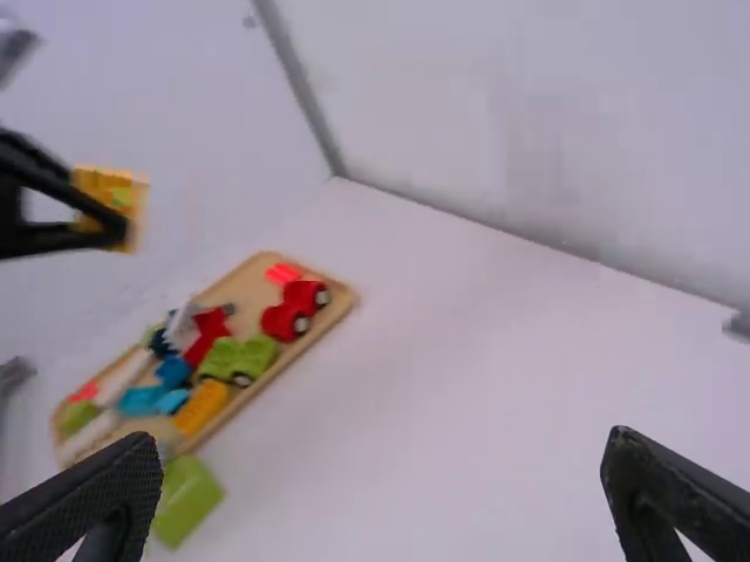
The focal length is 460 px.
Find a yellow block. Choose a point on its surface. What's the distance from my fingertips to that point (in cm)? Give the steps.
Where the fingertips would meet: at (379, 454), depth ≈ 9.5 cm
Yellow block: at (209, 398), depth ≈ 49.9 cm
Forward = object depth − fingertip depth = 49.9 − 9.5 = 40.4 cm
Right of the fingertips ≈ -18.3 cm
Down from the fingertips ≈ 8.7 cm
Distance = √(forward² + right² + down²) = √(40.4² + (-18.3)² + 8.7²) = 45.2 cm
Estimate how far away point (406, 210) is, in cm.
72.1
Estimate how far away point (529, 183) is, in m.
0.534
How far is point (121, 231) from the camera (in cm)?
27.1
